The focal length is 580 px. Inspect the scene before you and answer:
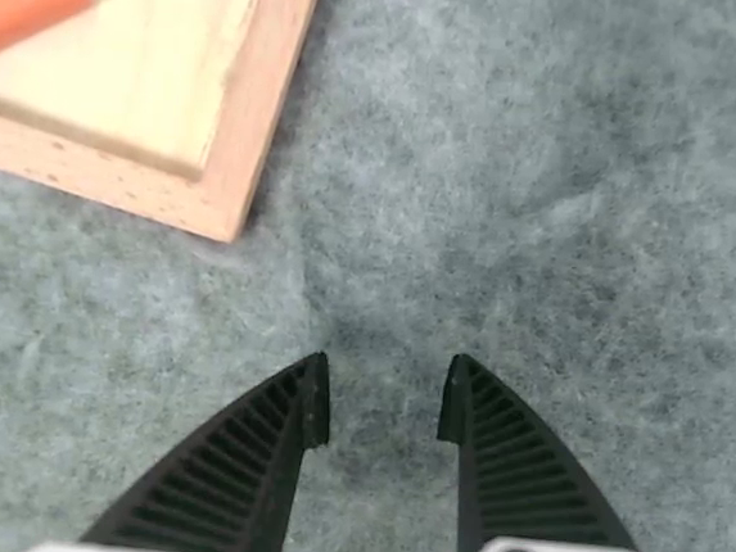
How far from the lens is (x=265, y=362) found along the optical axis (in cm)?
12.1

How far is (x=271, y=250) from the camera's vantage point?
12.0 centimetres

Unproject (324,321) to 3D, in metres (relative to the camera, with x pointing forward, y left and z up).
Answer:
(0.122, 0.009, -0.010)

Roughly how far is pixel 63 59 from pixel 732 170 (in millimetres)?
141

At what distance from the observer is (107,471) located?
0.117m

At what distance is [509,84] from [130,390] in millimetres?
101

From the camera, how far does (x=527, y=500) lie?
0.085m

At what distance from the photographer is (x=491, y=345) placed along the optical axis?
0.127 m

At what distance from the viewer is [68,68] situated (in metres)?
0.109

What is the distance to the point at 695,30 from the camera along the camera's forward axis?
0.128 m

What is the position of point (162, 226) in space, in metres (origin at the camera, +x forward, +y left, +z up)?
(0.116, 0.041, 0.010)

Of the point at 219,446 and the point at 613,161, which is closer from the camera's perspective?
the point at 219,446

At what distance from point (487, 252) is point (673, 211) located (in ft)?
0.141

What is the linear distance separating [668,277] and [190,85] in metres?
0.110

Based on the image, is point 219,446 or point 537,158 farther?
point 537,158

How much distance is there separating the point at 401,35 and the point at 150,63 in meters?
0.050

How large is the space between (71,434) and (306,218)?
0.209 feet

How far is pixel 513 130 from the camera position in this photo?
0.125m

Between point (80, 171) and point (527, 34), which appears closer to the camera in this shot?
point (80, 171)

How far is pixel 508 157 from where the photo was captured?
12.5 centimetres

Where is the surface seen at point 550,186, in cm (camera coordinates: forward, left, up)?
(12.7, -3.9, 1.9)
